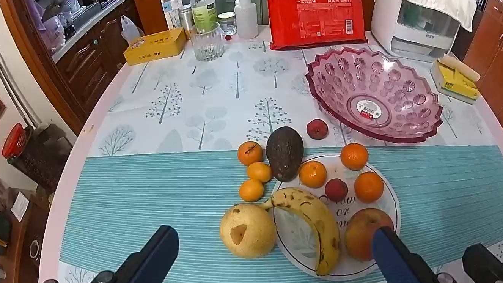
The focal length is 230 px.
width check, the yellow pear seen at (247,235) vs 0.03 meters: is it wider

Yes.

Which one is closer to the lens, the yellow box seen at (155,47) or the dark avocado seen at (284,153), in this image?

The dark avocado.

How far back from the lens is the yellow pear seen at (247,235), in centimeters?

26.1 centimeters.

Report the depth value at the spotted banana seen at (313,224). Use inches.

11.7 inches.

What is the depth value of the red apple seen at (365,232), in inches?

10.2 inches.

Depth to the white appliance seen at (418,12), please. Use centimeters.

44.1 centimeters.

